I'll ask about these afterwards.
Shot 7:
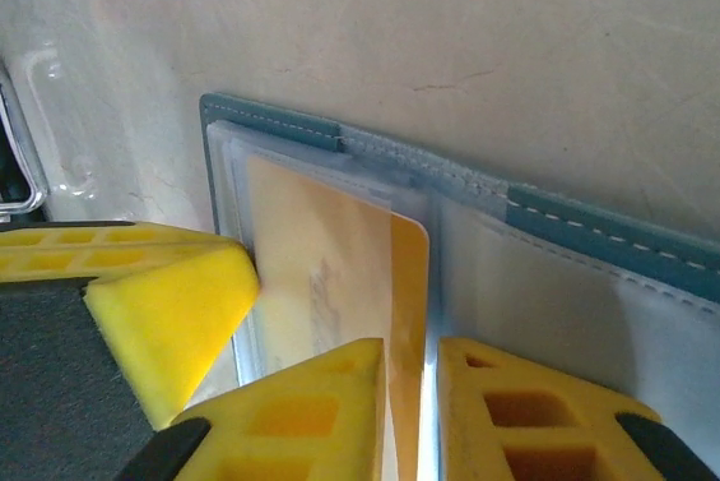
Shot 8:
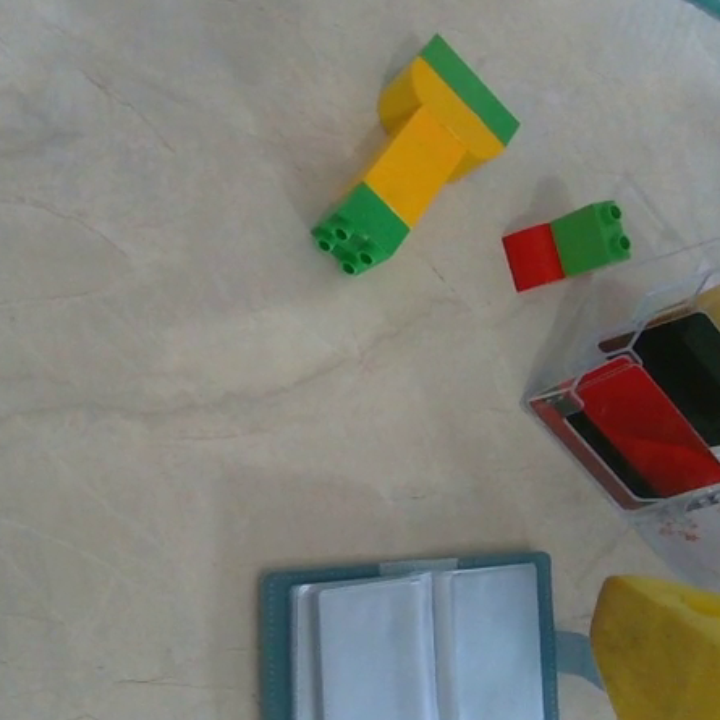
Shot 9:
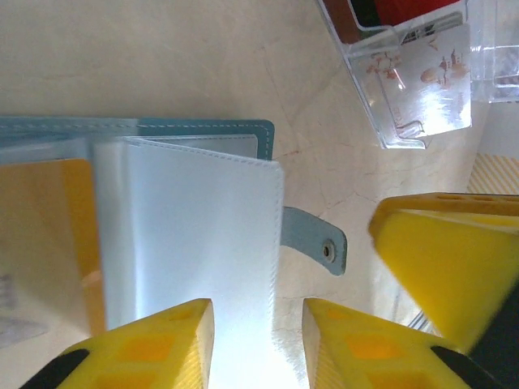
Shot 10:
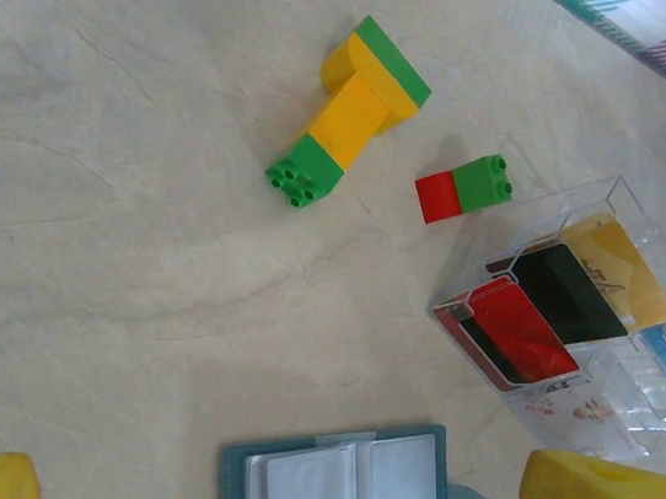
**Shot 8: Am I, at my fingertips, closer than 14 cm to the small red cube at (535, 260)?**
Nope

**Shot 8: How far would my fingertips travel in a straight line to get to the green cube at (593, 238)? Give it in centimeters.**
29.9

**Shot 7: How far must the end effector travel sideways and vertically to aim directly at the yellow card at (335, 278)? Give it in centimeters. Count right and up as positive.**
(-1.6, +0.4)

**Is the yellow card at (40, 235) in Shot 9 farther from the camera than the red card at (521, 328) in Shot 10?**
Nope

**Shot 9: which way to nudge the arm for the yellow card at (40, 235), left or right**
left

